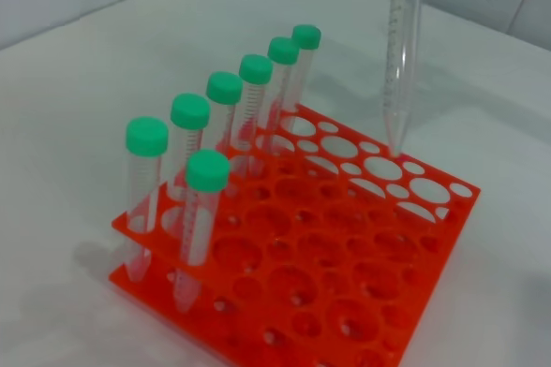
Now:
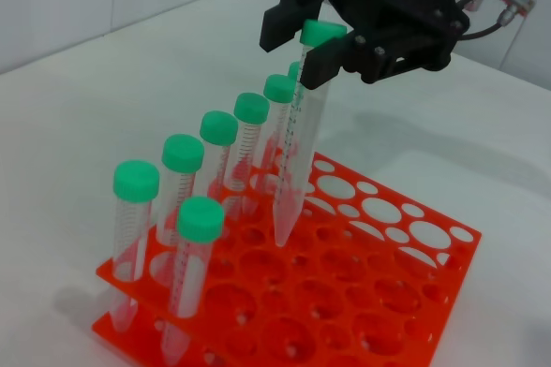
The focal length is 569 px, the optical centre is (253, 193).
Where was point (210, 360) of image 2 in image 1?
[220, 308]
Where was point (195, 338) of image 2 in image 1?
[204, 283]
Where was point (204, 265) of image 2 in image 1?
[212, 216]
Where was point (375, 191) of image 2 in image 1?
[377, 150]
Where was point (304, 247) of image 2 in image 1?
[307, 203]
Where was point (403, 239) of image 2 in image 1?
[403, 194]
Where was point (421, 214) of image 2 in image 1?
[421, 172]
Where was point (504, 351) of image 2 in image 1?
[501, 301]
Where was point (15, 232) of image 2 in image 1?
[33, 192]
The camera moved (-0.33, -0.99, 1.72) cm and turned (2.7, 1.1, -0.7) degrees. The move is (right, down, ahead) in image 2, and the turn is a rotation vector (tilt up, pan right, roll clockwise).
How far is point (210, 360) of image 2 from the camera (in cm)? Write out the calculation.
Same point in image 1: (220, 308)
Lens distortion: small
Corrected for the turn = (220, 308) rotated by (-2.7, -1.1, 0.7) degrees = (207, 336)
Disparity in y = 336 - 360 = -24 px
Pixels from centre = 336 - 193 = 143 px
Depth = (focal length * move down - pixels from centre * move ahead) / disparity = (569 * (-0.99) - 143 * 1.72) / (-24) = (-563.31 - 245.96) / (-24) = -809.27 / (-24) = 33.7 cm
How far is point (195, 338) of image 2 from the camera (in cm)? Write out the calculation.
Same point in image 1: (204, 283)
Lens distortion: small
Corrected for the turn = (204, 283) rotated by (-2.7, -1.1, 0.7) degrees = (191, 310)
Disparity in y = 310 - 338 = -28 px
Pixels from centre = 310 - 193 = 117 px
Depth = (focal length * move down - pixels from centre * move ahead) / disparity = (569 * (-0.99) - 117 * 1.72) / (-28) = (-563.31 - 201.24) / (-28) = -764.55 / (-28) = 27.3 cm
